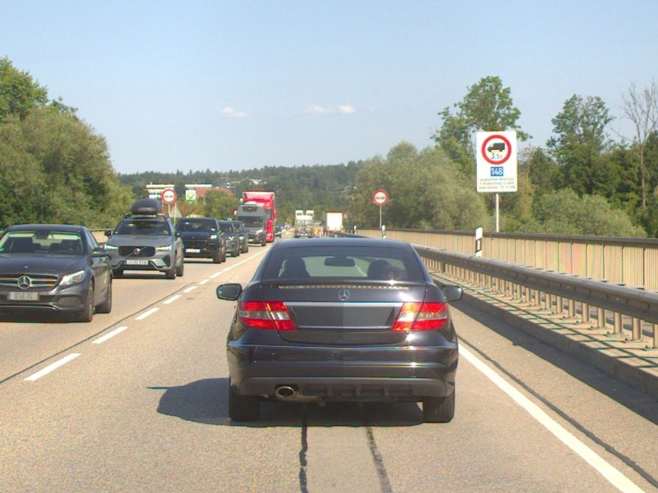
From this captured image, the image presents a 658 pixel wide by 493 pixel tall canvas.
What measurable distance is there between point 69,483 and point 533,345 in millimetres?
13348

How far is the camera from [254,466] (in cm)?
1229

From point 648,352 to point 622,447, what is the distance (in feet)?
21.4

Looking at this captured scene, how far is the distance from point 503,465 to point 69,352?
410 inches

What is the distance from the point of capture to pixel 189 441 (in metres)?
13.7

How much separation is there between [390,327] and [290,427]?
136cm

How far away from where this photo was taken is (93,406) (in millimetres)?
16118

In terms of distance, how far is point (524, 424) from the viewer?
14837 millimetres

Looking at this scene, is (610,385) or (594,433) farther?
(610,385)

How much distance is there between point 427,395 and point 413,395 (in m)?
0.09

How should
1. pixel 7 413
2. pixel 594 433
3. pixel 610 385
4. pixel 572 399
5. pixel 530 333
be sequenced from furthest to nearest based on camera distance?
pixel 530 333
pixel 610 385
pixel 572 399
pixel 7 413
pixel 594 433

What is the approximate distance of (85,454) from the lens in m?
12.9

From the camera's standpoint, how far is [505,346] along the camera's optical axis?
23.9m

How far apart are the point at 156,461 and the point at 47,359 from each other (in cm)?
876

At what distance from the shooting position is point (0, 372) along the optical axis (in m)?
19.1

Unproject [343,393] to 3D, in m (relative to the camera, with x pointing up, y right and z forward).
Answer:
(-1.00, 0.10, 13.69)

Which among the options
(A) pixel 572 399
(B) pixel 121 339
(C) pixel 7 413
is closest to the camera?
(C) pixel 7 413

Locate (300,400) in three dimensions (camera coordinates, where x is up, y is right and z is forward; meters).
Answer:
(-1.05, -0.20, 13.75)

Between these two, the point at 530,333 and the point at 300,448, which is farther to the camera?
the point at 530,333

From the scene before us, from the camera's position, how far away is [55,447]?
520 inches

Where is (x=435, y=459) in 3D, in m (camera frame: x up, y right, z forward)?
(-1.34, 0.68, 12.69)

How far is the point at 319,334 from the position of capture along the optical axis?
44.8 ft

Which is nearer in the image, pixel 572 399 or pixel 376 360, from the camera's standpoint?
pixel 376 360
